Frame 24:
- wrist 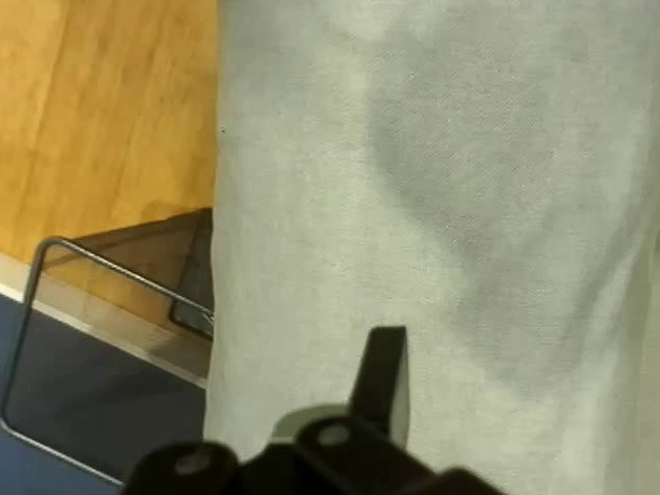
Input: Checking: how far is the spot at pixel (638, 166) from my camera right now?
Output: Its depth is about 43.7 centimeters.
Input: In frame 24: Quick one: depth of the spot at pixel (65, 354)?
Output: Around 118.5 centimeters.
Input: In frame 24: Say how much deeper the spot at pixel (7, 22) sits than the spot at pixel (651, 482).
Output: The spot at pixel (7, 22) is farther by 61.9 centimeters.
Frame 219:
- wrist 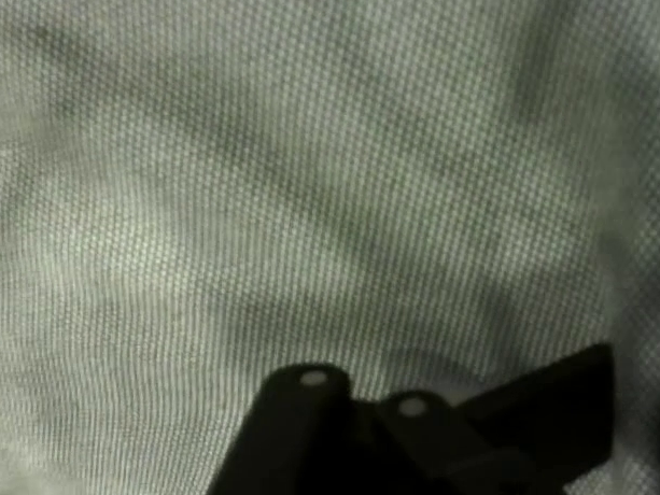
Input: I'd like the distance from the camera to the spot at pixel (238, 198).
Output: Depth: 17.5 centimeters.
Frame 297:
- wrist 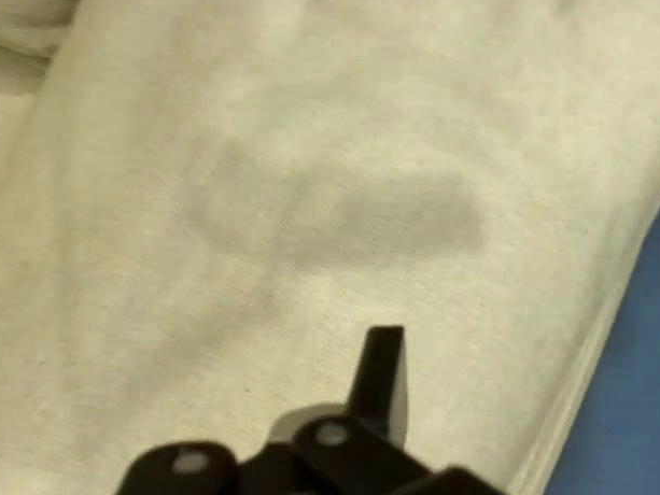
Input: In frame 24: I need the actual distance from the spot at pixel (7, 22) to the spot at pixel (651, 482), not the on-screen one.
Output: That's roughly 113.4 centimeters.
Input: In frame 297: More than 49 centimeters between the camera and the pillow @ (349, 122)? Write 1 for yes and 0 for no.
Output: 0
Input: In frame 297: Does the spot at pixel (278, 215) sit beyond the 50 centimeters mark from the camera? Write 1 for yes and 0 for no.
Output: 0
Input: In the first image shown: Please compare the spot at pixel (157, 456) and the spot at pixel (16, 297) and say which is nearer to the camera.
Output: The spot at pixel (157, 456) is in front.
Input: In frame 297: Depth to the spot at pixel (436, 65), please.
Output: Depth: 38.5 centimeters.
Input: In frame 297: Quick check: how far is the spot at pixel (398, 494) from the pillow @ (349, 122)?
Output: ~30.0 centimeters
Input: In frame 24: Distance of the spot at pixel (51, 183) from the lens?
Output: About 135.8 centimeters from the camera.
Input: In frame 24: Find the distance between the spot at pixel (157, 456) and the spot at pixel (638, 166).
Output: Around 38.9 centimeters, point to point.
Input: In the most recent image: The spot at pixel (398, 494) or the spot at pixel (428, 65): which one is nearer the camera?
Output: It looks like the spot at pixel (398, 494) is nearer.
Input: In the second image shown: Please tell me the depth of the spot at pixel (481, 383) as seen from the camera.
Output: Looks like 15.8 centimeters.
